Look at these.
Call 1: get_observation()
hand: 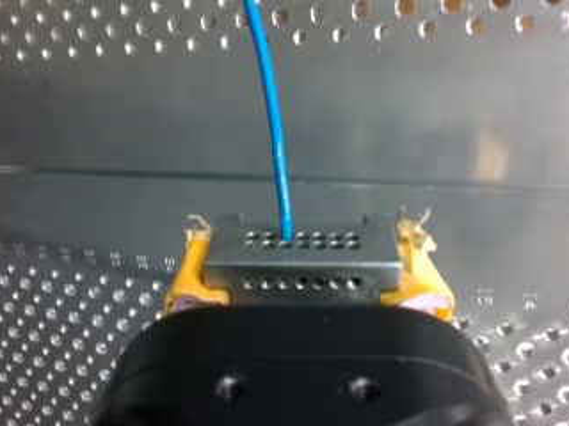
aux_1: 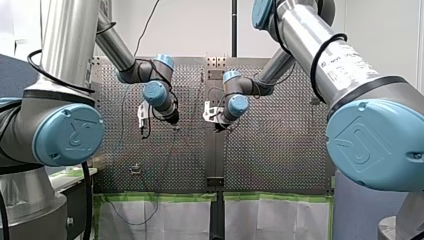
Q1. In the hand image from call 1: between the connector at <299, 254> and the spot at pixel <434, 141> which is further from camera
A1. The spot at pixel <434, 141>.

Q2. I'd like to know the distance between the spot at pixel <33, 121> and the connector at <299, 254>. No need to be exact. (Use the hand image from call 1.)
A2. Approx. 279 millimetres.

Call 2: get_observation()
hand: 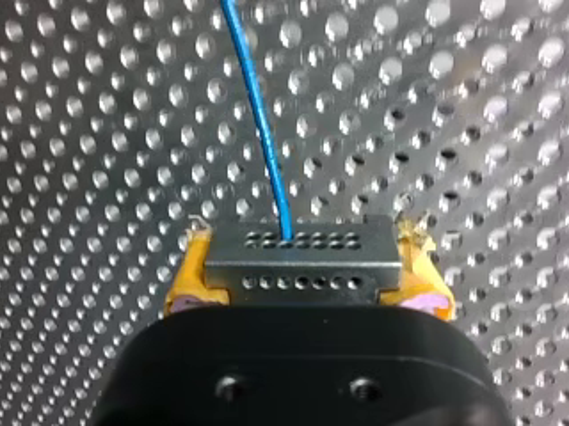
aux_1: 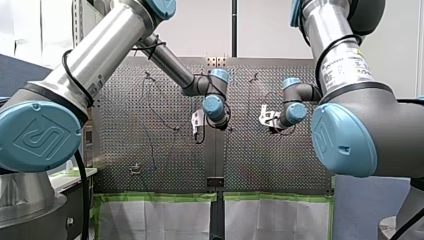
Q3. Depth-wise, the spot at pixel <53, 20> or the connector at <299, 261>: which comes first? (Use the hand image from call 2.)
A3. The connector at <299, 261>.

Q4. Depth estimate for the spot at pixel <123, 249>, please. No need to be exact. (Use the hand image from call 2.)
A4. Approx. 313 millimetres.

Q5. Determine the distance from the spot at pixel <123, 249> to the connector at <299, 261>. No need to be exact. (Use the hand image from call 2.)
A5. Approx. 219 millimetres.

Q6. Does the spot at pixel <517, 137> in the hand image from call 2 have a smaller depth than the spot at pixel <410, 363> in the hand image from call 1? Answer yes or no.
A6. No.

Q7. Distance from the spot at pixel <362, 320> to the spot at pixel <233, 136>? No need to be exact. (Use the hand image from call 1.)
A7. Approx. 215 millimetres.

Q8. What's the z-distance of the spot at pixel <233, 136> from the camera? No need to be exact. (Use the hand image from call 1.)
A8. Approx. 286 millimetres.

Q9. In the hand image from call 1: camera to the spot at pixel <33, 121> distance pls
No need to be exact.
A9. Approx. 337 millimetres.

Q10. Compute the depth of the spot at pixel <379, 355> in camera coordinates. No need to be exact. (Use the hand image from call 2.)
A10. Approx. 77 millimetres.

